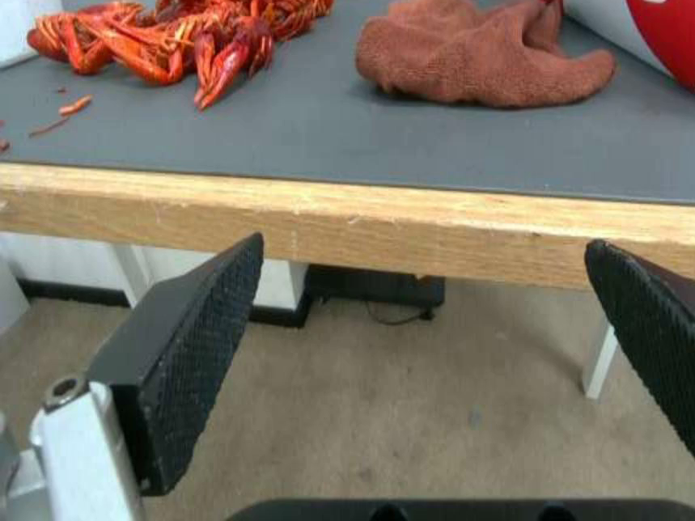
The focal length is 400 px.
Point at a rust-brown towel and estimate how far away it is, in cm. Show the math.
Pixel: (476, 51)
Edge pixels: (359, 35), (615, 64)
Span in the image = sqrt((615 - 359)^2 + (64 - 35)^2) = 258 px
Physical span ≈ 17.7 cm
Distance from the camera = focal length * physical span / span in the image = 400 * 17.7 / 258 = 27.4 cm
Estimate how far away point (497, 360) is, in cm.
109.7
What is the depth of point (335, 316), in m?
1.21
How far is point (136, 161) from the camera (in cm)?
21.6
